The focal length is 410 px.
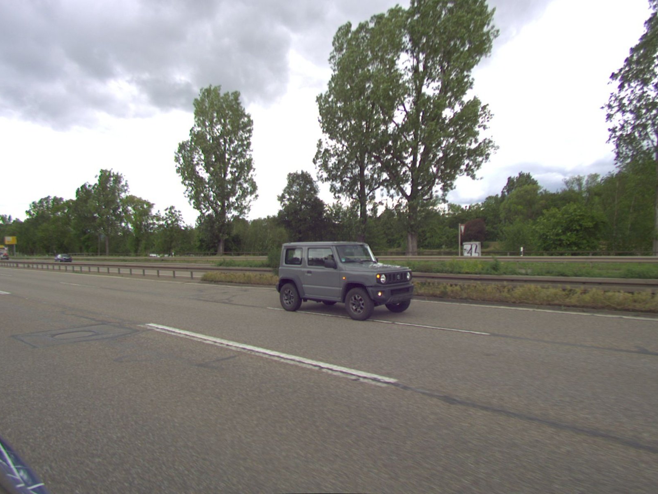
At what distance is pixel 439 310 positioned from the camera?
9.32 meters

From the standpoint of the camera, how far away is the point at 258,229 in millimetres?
62646

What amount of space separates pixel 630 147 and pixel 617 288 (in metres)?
23.6

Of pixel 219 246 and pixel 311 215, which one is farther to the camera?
pixel 219 246

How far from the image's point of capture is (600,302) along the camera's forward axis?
923cm

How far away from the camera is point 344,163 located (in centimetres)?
4073

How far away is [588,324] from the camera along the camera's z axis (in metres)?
7.40

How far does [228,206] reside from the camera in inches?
2407

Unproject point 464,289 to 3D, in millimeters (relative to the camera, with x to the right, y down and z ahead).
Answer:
(3846, 1161, 11641)

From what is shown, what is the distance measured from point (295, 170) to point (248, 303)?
129 ft

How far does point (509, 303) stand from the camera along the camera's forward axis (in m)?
10.2

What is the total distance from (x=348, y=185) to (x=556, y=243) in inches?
781

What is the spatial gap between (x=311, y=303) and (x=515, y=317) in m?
4.91

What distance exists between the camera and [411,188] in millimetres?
36925

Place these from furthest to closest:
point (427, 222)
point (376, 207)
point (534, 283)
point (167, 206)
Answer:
point (167, 206) → point (376, 207) → point (427, 222) → point (534, 283)

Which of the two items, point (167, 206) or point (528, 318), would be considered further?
point (167, 206)

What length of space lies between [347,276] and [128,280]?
15513 millimetres

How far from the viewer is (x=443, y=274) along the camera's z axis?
12305 mm

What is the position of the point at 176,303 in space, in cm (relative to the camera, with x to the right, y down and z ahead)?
(-417, 150, 1117)

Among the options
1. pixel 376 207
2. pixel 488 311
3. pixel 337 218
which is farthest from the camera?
pixel 337 218

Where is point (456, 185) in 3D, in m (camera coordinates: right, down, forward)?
(12.48, -5.82, 40.26)

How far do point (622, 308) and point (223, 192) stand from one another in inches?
2041

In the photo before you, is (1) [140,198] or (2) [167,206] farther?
(1) [140,198]
